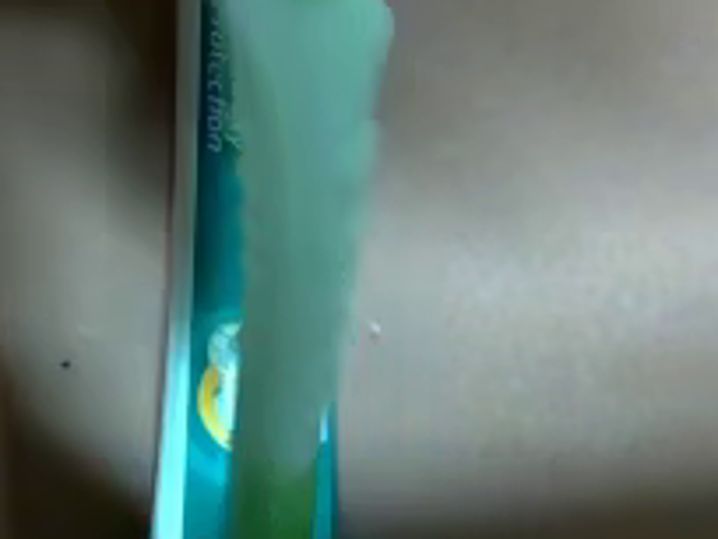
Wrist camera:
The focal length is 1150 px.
1. Depth of the point at <645, 118> from the viewer? Report lengths in inches.
Around 6.5 inches.
2. So how far away from us is the point at <96, 202> in this picture? Report lengths in inches.
Around 6.1 inches.
3. In this picture, how far from the camera is the point at <22, 100>? Report lengths in inches.
Around 5.9 inches.
4. Guess how far the point at <666, 294> is from the lens. Report lengths in inches.
Around 6.8 inches.
5. Looking at this photo, what's the depth of the point at <490, 512>? Report lengths in inches.
Around 6.9 inches.
6. Tell me the distance between the point at <666, 294> and the point at <490, 512>. Report lengths in inches.
Around 1.6 inches.
7. Work out how far the point at <135, 44> is from the camera's viewpoint. Report lengths in inches.
Around 5.9 inches.
